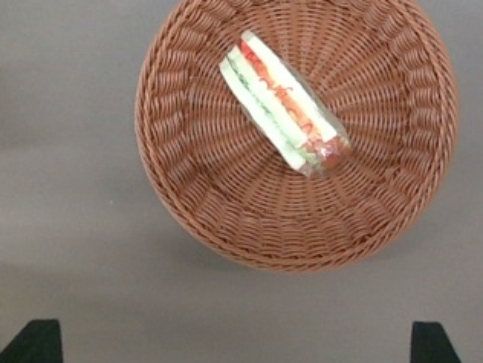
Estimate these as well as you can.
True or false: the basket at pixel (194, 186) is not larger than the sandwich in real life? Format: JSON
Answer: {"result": "false"}
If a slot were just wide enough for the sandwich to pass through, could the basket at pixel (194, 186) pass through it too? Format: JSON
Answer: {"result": "no"}
